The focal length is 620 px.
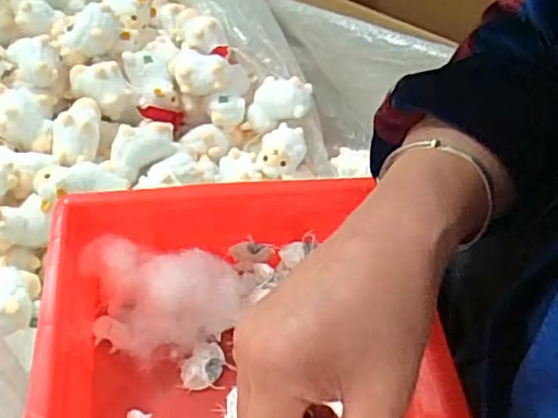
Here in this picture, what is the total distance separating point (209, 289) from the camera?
428 millimetres

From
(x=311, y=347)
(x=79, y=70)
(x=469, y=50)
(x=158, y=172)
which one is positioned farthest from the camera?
(x=79, y=70)

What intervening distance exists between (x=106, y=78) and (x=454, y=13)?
683mm

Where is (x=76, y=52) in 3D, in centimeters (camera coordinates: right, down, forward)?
(-33.2, -25.7, 98.4)

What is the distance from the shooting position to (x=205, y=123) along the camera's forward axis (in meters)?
0.997

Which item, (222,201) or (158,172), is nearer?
(222,201)

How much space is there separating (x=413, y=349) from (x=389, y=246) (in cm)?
4.5

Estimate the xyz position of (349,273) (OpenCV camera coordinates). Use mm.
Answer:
(30, 28, 275)

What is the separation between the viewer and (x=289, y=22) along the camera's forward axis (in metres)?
1.019

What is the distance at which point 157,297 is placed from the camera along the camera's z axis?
423 millimetres

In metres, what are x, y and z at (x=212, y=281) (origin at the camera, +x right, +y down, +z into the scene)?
(-0.047, 0.050, 0.430)

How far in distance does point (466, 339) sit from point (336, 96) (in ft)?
2.321

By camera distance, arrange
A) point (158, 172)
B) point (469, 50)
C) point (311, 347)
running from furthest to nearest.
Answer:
1. point (158, 172)
2. point (469, 50)
3. point (311, 347)

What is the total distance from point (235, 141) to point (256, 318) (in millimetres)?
769

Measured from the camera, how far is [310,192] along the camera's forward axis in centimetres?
44.7

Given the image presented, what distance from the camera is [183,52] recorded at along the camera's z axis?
0.994 m

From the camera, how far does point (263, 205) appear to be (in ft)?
1.479

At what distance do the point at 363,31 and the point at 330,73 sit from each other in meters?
0.098

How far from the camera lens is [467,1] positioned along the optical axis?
3.962 ft

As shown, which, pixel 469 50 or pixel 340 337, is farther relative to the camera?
pixel 469 50

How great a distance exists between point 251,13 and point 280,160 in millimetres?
294

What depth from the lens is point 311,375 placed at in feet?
0.848

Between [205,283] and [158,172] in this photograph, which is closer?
[205,283]
